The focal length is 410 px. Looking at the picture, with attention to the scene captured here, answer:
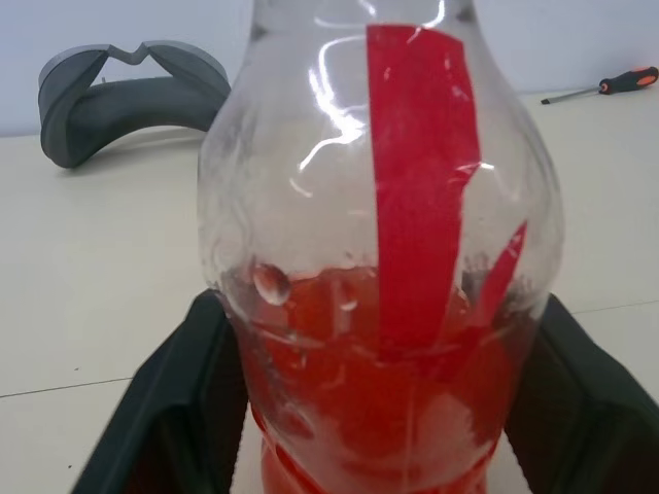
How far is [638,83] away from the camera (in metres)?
0.52

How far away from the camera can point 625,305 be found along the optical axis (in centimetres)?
19.5

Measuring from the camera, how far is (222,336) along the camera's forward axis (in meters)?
0.07

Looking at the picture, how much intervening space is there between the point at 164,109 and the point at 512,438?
15.81 inches

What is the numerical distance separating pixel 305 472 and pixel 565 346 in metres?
0.05

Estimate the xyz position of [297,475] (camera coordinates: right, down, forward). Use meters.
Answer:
(-0.006, 0.042, 0.074)

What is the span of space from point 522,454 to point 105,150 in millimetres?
463

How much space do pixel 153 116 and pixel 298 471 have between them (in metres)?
0.40

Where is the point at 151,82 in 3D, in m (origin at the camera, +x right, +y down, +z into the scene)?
(-0.162, -0.149, 0.367)

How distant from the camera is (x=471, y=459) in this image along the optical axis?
7.2 centimetres

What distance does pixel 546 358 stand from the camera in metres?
0.07

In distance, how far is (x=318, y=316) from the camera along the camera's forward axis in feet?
0.22

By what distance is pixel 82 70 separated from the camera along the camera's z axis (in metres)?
0.33

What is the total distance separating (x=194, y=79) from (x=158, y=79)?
3.6 cm

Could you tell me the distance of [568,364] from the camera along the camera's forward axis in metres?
0.07

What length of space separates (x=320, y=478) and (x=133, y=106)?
39.5cm

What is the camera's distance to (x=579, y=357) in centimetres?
6.5

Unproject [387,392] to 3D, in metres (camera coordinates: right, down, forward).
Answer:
(0.009, 0.024, 0.067)

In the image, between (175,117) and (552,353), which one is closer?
(552,353)

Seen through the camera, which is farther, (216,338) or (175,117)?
(175,117)
